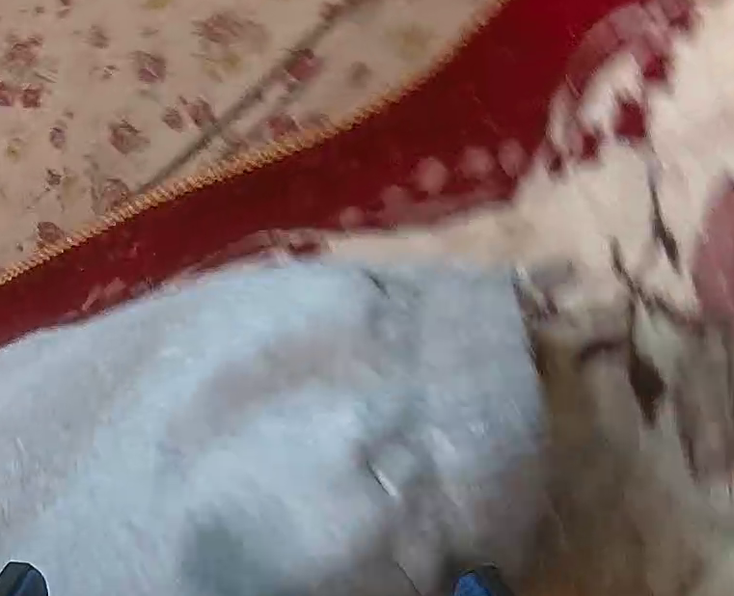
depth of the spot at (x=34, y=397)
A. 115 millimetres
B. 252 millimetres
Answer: B
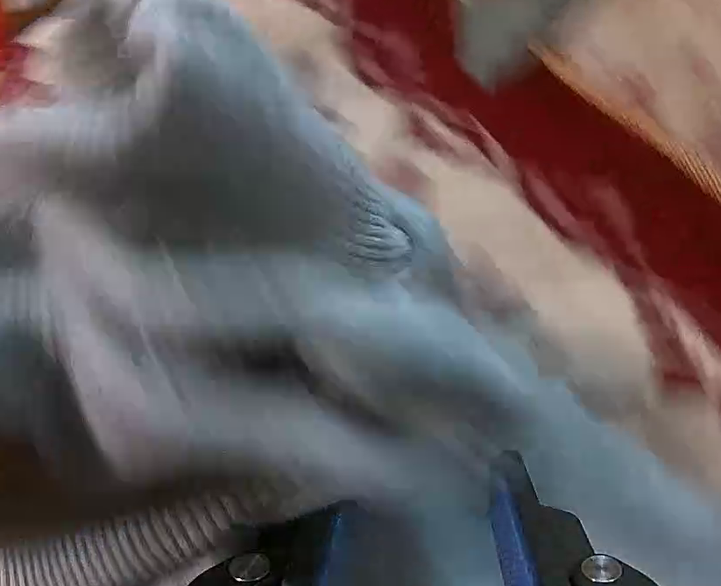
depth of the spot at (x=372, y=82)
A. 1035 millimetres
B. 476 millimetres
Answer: B
